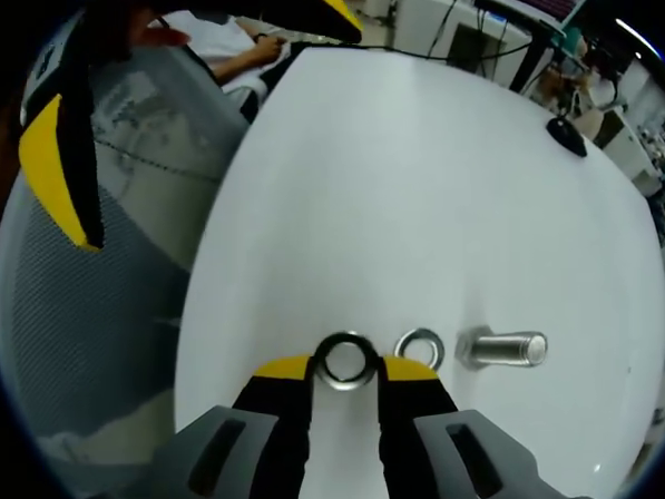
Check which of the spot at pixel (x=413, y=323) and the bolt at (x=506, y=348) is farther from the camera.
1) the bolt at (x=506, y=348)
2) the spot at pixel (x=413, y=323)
2
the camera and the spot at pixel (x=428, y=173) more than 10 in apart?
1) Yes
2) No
2
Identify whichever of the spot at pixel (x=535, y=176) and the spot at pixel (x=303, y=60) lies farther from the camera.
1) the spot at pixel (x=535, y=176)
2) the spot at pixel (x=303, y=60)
2
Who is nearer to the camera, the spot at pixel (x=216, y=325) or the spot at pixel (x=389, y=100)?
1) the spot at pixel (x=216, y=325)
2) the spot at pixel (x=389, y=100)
1
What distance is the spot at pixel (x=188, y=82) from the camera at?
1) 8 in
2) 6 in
2
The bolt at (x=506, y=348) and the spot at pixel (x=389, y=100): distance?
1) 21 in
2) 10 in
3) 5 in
2
